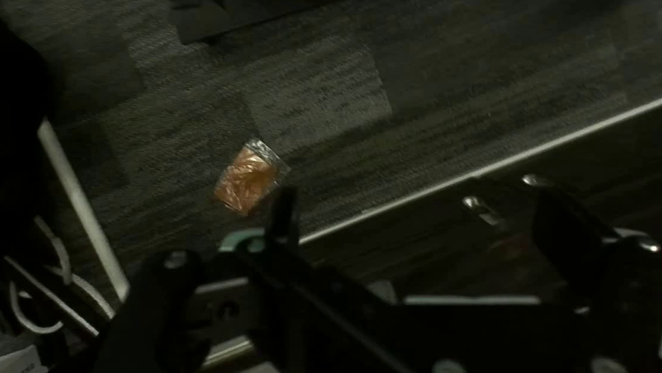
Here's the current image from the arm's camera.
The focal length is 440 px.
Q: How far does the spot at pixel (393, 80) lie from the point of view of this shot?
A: 102.6 centimeters
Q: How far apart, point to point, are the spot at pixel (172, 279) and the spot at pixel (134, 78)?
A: 104.6 centimeters
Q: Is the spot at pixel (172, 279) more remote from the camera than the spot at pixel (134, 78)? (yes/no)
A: No
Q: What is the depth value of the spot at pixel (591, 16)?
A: 101.4 centimeters
